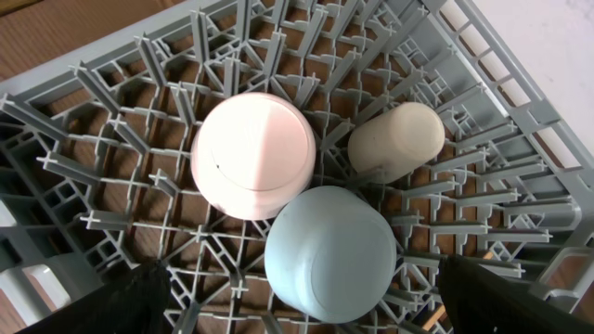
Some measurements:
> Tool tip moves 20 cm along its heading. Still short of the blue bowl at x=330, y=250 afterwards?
No
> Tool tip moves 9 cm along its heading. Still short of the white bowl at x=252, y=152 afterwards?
Yes
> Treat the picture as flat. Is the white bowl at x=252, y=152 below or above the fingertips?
Above
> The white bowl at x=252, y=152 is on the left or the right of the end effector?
left
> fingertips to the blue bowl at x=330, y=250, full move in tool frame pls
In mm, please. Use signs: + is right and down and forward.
25, 89, 111
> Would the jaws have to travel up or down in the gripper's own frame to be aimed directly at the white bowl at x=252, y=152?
down
